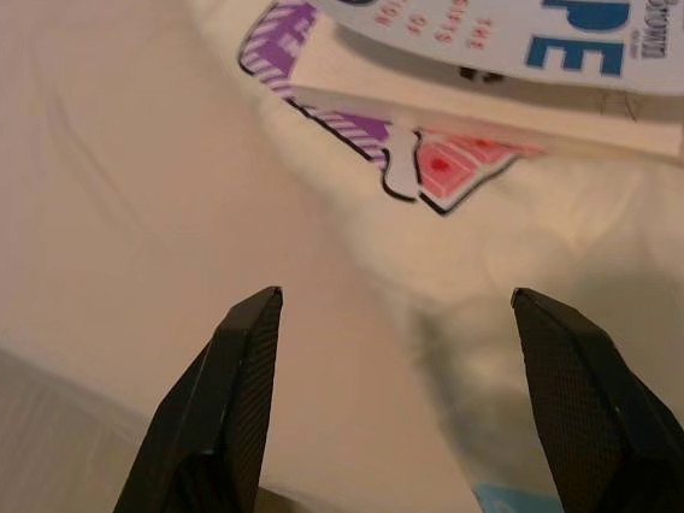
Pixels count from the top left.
Could you estimate how far pixel (399, 487) is from the camera? [centimetres] Number only.
26.3
Work out how far the book @ (511, 22) is from the camera's viewpoint. [centimetres] Number only.
23.0
Tell me the distance between the camera and pixel (65, 49). [centimetres] Number only.
41.9
